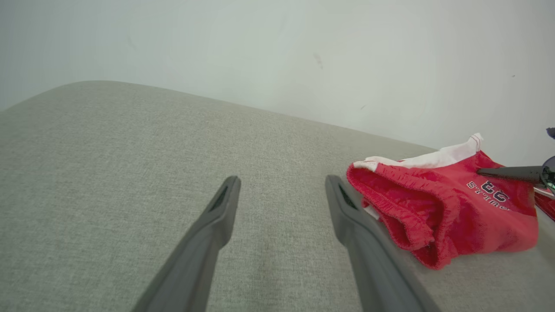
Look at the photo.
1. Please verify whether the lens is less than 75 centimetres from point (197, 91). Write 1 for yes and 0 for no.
1
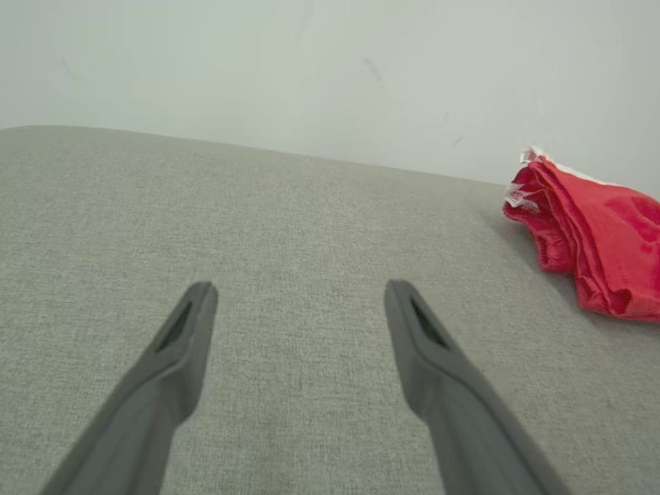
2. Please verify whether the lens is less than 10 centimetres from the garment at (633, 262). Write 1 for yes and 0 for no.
0
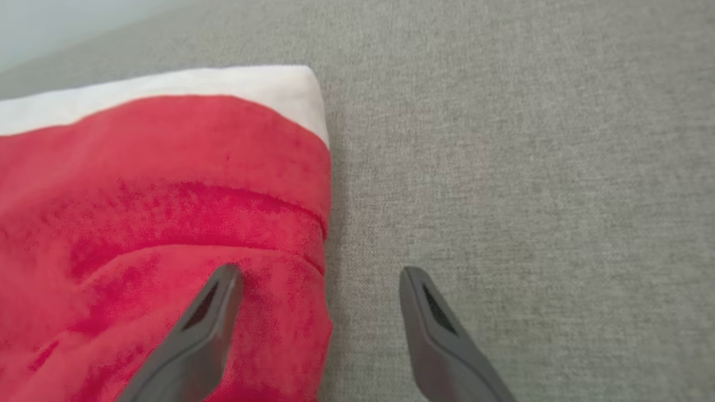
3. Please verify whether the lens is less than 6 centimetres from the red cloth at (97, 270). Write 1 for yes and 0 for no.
0
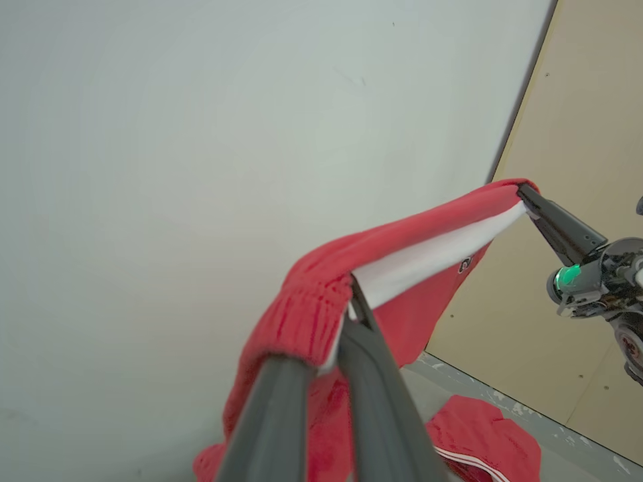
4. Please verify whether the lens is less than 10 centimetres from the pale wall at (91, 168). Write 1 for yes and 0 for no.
0
